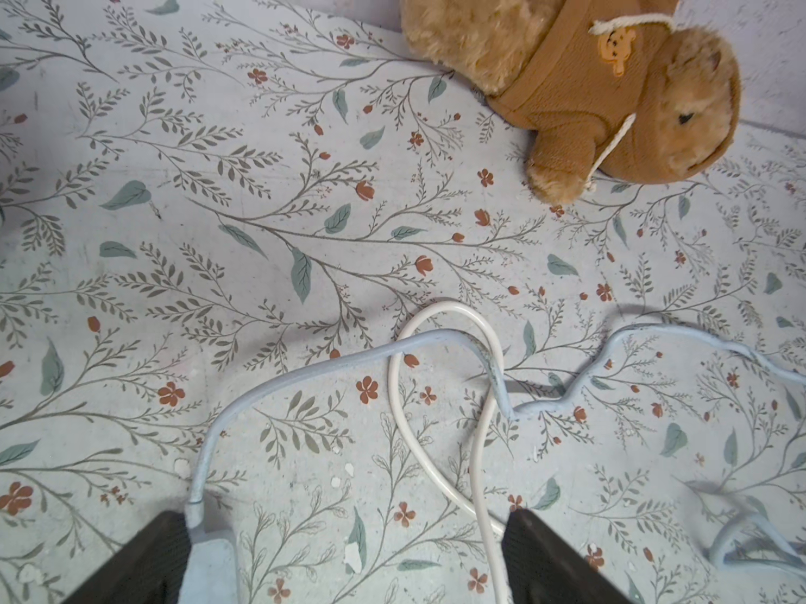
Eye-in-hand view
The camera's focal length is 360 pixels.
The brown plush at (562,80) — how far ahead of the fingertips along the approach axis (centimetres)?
27.4

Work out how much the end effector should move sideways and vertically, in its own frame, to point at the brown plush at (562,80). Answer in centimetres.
right 16.4; up 11.9

